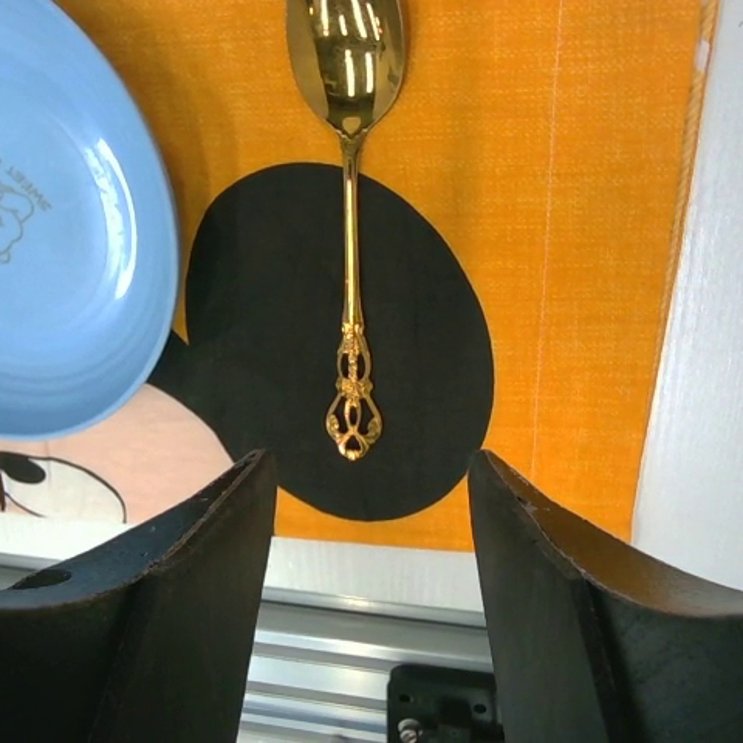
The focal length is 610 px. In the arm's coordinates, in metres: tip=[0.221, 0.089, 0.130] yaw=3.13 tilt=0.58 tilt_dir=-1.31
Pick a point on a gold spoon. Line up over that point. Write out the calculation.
Gold spoon: pixel (345, 42)
Where the gripper would land: (419, 339)
Offset right in the picture ≈ -0.026 m
Offset up in the picture ≈ 0.110 m
Picture right, in the arm's axes = (cos(yaw), sin(yaw)) = (cos(3.13), sin(3.13)) = (-1.000, 0.012)
Picture up, in the arm's axes = (-sin(yaw), cos(yaw)) = (-0.012, -1.000)
Move = offset right · picture right + offset up · picture up = -0.026 · (-1.000, 0.012) + 0.110 · (-0.012, -1.000) = (0.025, -0.110) m
Target = tip + move = (0.221, 0.089) + (0.025, -0.110) = (0.246, -0.021) m
Length of the move = √(0.025² + (-0.110)²) = 0.113 m
Lined up before the move (within 0.02 m)? 0.113 ≥ 0.02, so no
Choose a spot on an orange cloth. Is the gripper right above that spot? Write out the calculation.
Orange cloth: pixel (531, 135)
Where the gripper would land: (419, 339)
Offset right in the picture ≈ 0.040 m
Offset up in the picture ≈ 0.081 m
Picture right, in the arm's axes = (cos(yaw), sin(yaw)) = (cos(3.13), sin(3.13)) = (-1.000, 0.012)
Picture up, in the arm's axes = (-sin(yaw), cos(yaw)) = (-0.012, -1.000)
Move = offset right · picture right + offset up · picture up = 0.040 · (-1.000, 0.012) + 0.081 · (-0.012, -1.000) = (-0.041, -0.081) m
Target = tip + move = (0.221, 0.089) + (-0.041, -0.081) = (0.180, 0.008) m
Length of the move = √((-0.041)² + (-0.081)²) = 0.091 m
Lined up (within 0.02 m)? 0.091 ≥ 0.02, so no
